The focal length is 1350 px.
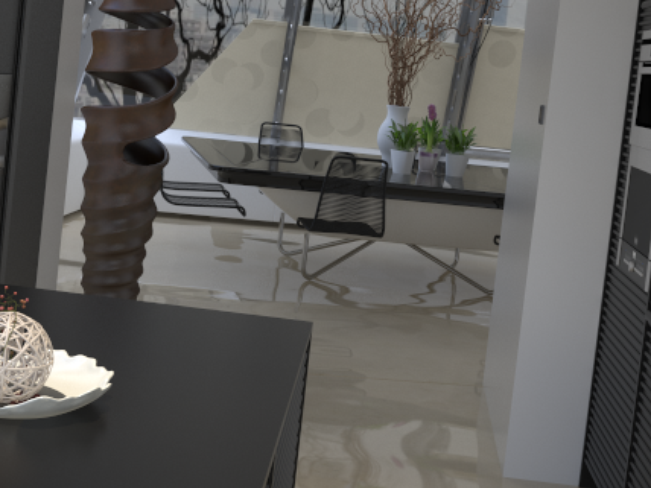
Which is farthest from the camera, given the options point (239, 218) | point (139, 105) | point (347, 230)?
point (239, 218)

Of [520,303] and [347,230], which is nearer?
[520,303]

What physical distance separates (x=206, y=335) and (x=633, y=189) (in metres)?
2.25

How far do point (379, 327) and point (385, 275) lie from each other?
6.34ft

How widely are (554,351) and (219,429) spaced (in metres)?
3.05

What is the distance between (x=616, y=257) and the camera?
476 centimetres

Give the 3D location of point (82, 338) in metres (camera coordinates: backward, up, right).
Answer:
(-2.56, -0.18, -0.46)

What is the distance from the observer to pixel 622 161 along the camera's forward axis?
4787 millimetres

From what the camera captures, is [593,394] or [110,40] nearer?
[593,394]

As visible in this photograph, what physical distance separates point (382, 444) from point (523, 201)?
1099 mm

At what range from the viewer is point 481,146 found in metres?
12.1

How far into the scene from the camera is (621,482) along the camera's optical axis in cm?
426

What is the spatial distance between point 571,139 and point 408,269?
512 centimetres

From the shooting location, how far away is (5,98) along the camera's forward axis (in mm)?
5152

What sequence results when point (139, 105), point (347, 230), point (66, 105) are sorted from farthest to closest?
point (347, 230), point (139, 105), point (66, 105)

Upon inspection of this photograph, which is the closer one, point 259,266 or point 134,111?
point 134,111

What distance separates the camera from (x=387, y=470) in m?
4.92

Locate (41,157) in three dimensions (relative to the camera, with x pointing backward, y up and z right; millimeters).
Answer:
(-5836, 378, -1236)

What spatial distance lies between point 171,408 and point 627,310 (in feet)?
8.54

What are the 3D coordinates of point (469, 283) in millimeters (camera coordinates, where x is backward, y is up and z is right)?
(-9226, -263, 974)

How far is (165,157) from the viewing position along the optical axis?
275 inches

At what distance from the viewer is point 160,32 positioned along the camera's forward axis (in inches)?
266

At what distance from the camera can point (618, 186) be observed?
4837mm
